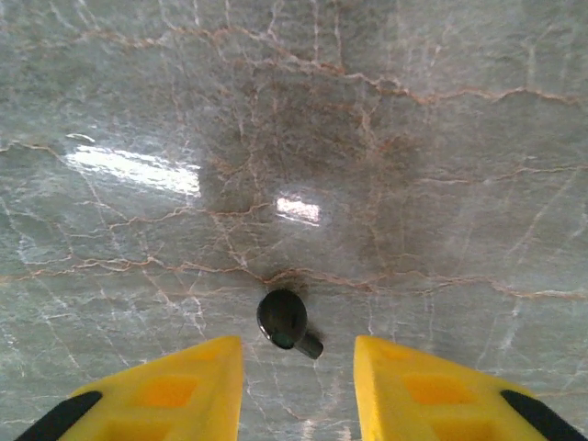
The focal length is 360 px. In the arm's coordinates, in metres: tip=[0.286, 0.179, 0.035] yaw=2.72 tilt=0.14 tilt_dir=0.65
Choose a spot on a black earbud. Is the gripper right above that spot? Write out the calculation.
Black earbud: at (285, 319)
Going straight down, the gripper lands at: (300, 334)
Offset right in the picture ≈ -0.004 m
Offset up in the picture ≈ 0.004 m
Picture right, in the arm's axes = (cos(yaw), sin(yaw)) = (cos(2.72), sin(2.72)) = (-0.912, 0.409)
Picture up, in the arm's axes = (-sin(yaw), cos(yaw)) = (-0.409, -0.912)
Move = offset right * picture right + offset up * picture up = -0.004 * (-0.912, 0.409) + 0.004 * (-0.409, -0.912) = (0.002, -0.005) m
Goal = tip + move = (0.286, 0.179) + (0.002, -0.005) = (0.288, 0.174) m
Length of the move = sqrt(0.002^2 + (-0.005)^2) = 0.005 m
Lined up (within 0.02 m)? 0.005 < 0.02, so yes
